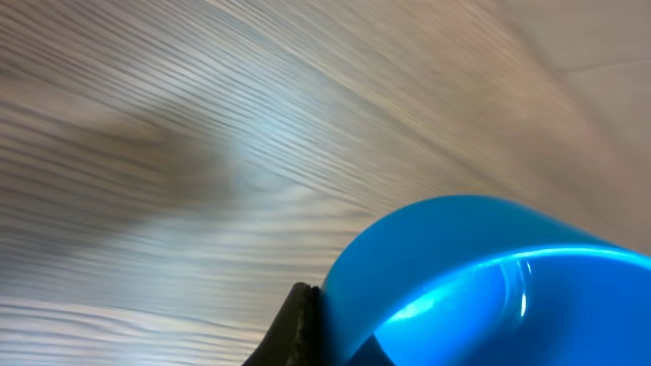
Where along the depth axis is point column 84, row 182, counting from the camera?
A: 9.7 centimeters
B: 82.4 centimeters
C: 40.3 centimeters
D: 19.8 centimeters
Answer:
D
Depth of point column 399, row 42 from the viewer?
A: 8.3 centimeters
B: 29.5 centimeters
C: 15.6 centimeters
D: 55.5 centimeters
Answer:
B
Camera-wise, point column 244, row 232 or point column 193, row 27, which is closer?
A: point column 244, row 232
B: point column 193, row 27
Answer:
B
